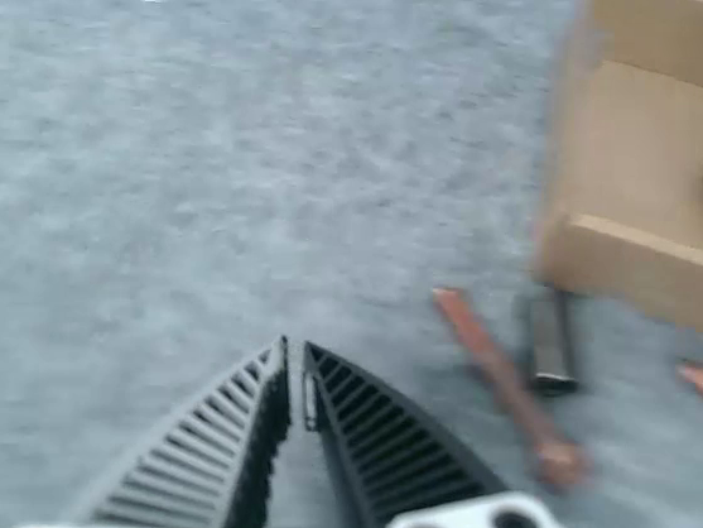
- How much is the distance from the box at (630,268) to the bolt at (504,382) (mm)?
- Approximately 57 mm.
- How much is the distance from the sleeve at (553,344) to the surface at (396,73) (mm)?
- Approximately 143 mm.
- How much is the distance from the surface at (461,466) to the surface at (66,193) (mm)?
- Approximately 183 mm.
- How much is the distance from the surface at (90,446) to the surface at (124,369) (mm)?
- Approximately 24 mm.
